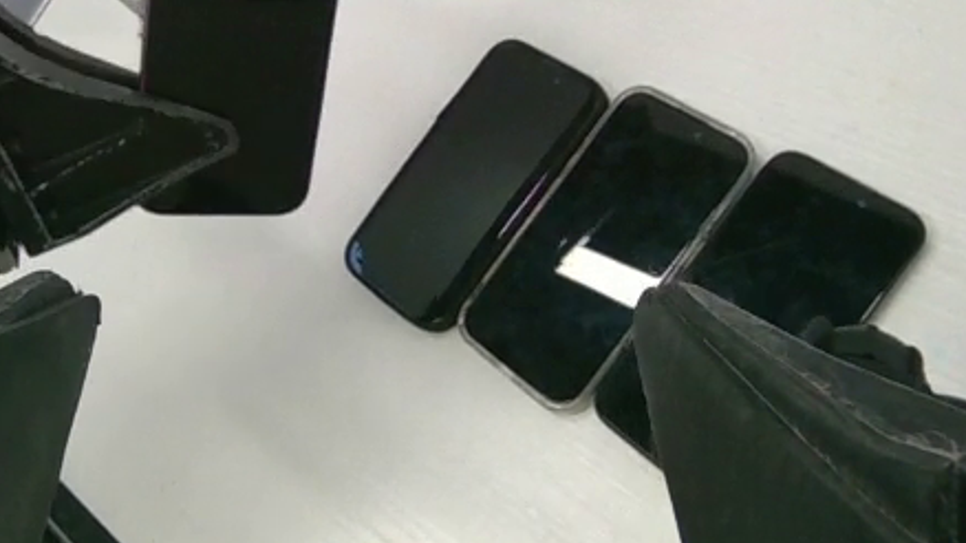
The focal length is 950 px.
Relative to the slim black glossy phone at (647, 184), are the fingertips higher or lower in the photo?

Lower.

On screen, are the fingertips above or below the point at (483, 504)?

Above.

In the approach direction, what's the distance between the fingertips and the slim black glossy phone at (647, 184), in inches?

Approx. 7.9 in.

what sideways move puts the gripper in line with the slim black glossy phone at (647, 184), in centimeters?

Right by 12.8 cm.

